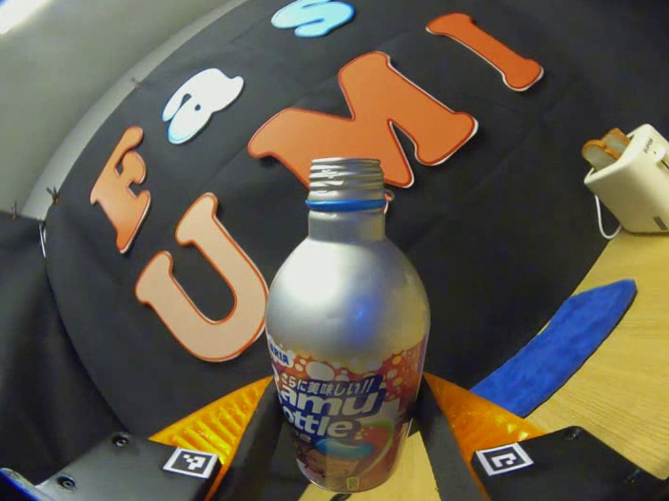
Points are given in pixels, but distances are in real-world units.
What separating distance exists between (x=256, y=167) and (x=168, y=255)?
271 millimetres

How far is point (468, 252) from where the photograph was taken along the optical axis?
0.481 m

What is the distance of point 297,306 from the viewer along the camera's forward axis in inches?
3.72

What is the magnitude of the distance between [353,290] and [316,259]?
1.7 cm

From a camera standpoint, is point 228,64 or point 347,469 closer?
point 347,469

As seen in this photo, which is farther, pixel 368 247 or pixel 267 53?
pixel 267 53

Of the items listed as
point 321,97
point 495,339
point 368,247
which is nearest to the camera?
point 368,247

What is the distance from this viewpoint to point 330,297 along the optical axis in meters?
0.091

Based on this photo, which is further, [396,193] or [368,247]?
[396,193]

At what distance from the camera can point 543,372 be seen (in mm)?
314

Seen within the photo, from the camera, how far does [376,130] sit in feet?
1.722

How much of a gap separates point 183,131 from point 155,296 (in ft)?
1.386

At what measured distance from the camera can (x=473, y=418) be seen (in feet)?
0.285

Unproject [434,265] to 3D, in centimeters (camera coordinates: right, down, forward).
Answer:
(16.5, 2.9, 48.2)

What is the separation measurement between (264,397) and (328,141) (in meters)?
0.516

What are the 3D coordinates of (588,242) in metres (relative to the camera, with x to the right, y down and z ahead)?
(0.505, -0.016, 0.451)

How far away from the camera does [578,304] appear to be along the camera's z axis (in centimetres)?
38.3

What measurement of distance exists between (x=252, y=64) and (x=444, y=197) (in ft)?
1.927

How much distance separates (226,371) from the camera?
513 mm

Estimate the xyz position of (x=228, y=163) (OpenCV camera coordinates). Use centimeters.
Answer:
(-21.2, -19.7, 56.0)

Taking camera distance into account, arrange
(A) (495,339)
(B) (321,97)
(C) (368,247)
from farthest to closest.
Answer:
(B) (321,97) → (A) (495,339) → (C) (368,247)

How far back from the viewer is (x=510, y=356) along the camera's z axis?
0.442 metres

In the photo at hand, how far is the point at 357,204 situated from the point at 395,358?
0.191 feet
